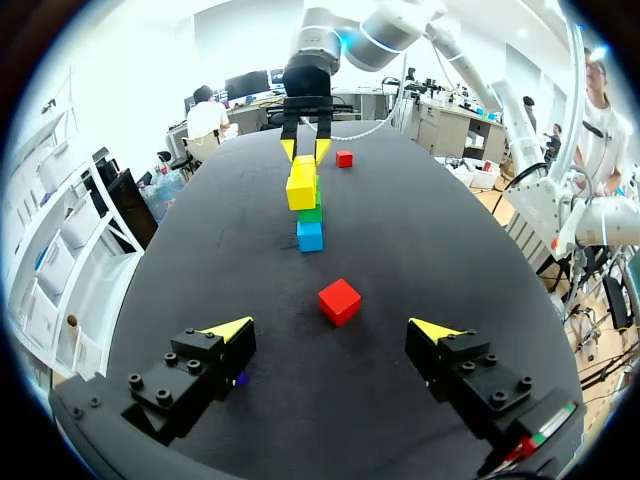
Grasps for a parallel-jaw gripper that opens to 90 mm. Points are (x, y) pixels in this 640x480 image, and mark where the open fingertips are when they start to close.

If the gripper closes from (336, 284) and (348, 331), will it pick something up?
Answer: Yes

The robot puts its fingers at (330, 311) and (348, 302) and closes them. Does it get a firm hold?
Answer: No

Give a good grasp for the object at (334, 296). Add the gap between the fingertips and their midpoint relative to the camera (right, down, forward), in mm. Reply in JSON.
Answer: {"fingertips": [[315, 317], [362, 295]], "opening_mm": 55, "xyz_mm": [10, 64, 212]}

